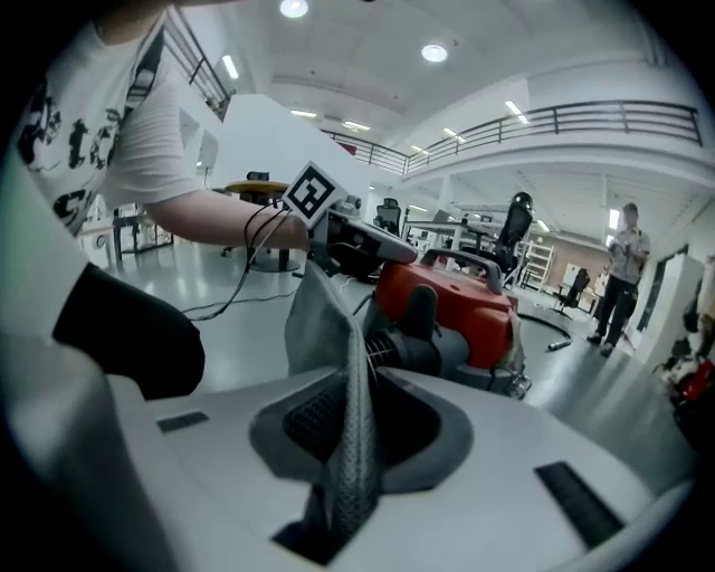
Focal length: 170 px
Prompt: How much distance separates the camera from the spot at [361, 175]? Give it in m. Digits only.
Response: 4.197

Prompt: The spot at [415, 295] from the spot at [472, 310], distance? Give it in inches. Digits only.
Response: 2.8

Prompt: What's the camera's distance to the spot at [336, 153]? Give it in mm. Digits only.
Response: 3518

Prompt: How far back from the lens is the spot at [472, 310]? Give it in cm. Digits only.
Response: 15.9

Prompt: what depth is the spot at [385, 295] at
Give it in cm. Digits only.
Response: 23.3

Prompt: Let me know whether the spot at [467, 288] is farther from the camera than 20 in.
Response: nope

